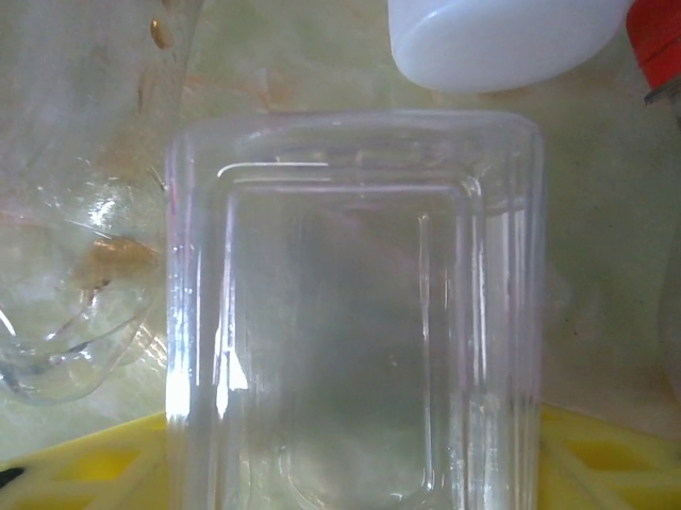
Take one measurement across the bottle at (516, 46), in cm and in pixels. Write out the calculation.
Actual span ≈ 4.0 cm
Edge pixels: (392, 46), (603, 46)
Apparent span = 603 − 392 = 211 px
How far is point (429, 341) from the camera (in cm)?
11.0
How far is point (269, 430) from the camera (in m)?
0.114
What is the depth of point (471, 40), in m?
0.071
